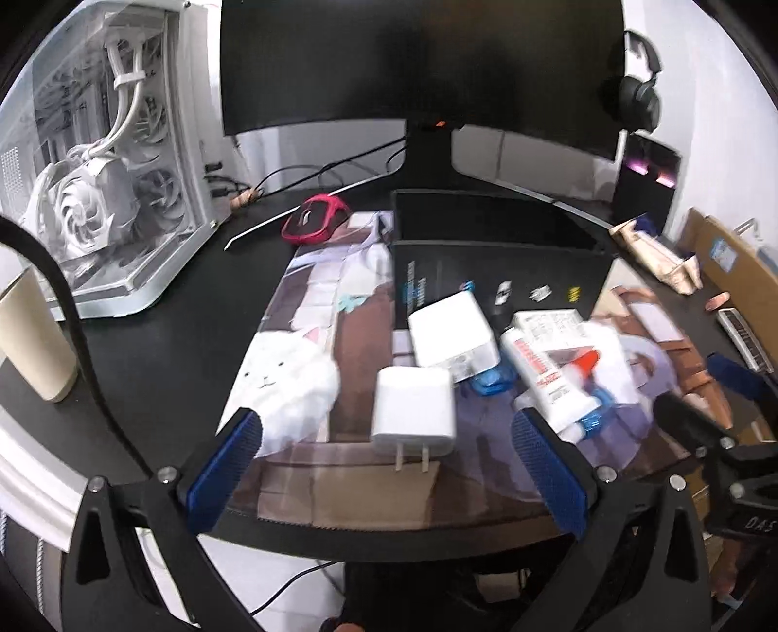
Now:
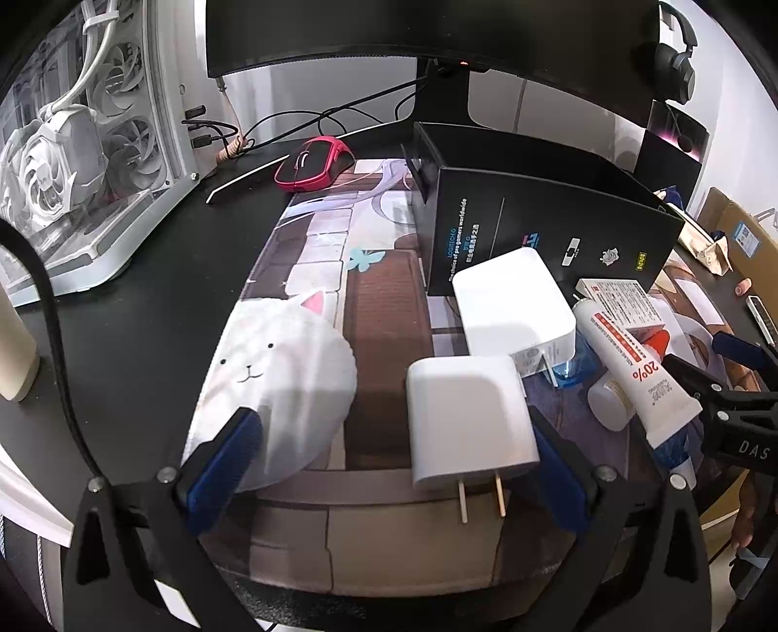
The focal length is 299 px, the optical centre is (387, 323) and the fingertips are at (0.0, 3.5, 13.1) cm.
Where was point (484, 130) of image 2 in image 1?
[447, 194]
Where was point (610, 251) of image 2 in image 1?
[539, 289]
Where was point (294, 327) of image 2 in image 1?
[298, 351]
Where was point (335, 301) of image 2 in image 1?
[327, 333]
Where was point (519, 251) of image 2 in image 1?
[457, 295]
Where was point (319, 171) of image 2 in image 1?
[319, 227]
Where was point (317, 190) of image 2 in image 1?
[317, 243]
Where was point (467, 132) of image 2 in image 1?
[431, 199]
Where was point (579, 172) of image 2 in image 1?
[531, 221]
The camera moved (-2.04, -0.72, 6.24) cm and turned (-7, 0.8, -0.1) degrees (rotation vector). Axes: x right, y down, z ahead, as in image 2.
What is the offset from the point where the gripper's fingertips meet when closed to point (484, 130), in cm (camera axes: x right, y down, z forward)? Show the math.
Same point in image 1: (447, 194)
Lens distortion: too large to triangulate
Depth by eye ≈ 19.1 cm
Right of the camera ≈ 7.7 cm
Down from the camera ≈ -15.3 cm
Offset = (right, down, depth) − fingertips = (7.7, -15.3, 19.1) − (0.0, 3.5, 13.1) = (7.7, -18.8, 6.0) cm
Is that point where the fingertips would close? no
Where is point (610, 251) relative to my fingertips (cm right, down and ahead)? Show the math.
Same point in image 1: (539, 289)
Lens distortion: too large to triangulate
Depth by eye ≈ 14.3 cm
Right of the camera ≈ 13.8 cm
Down from the camera ≈ -4.5 cm
Offset = (right, down, depth) − fingertips = (13.8, -4.5, 14.3) − (0.0, 3.5, 13.1) = (13.8, -8.0, 1.2) cm
Is that point where the fingertips would close? no
